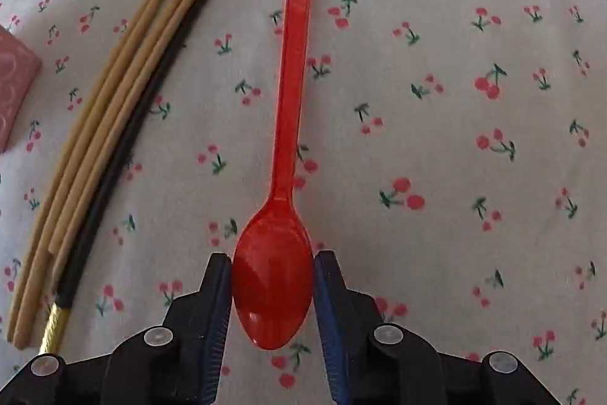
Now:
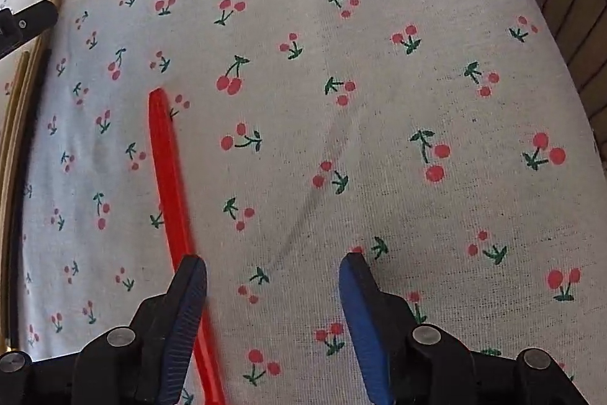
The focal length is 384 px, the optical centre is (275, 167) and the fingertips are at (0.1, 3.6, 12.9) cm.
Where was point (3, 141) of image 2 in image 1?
[127, 42]
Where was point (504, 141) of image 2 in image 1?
out of view
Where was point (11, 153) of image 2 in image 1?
[144, 62]
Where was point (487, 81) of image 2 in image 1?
out of view
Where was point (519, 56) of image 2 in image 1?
out of view
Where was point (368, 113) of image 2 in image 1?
[594, 160]
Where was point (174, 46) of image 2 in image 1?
[424, 25]
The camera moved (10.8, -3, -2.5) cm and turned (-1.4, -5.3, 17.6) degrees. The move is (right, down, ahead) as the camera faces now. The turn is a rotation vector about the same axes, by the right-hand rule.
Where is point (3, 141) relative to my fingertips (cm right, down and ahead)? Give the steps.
Match in image 1: (127, 42)
Lens distortion: too large to triangulate
Depth ≈ 21.2 cm
Right of the camera ≈ -18.4 cm
Down from the camera ≈ -1.7 cm
Offset = (right, down, depth) - fingertips = (-18.4, -1.7, 21.2) - (0.1, 3.6, 12.9) = (-18.5, -5.3, 8.3) cm
Between the fingers? no
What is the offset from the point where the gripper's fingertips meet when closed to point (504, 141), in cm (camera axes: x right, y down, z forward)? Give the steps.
Match in image 1: out of view, so can't triangulate
Depth ≈ 11.2 cm
Right of the camera ≈ 7.7 cm
Down from the camera ≈ -0.8 cm
Offset = (right, down, depth) - fingertips = (7.7, -0.8, 11.2) - (0.1, 3.6, 12.9) = (7.6, -4.4, -1.7) cm
Between the fingers? no
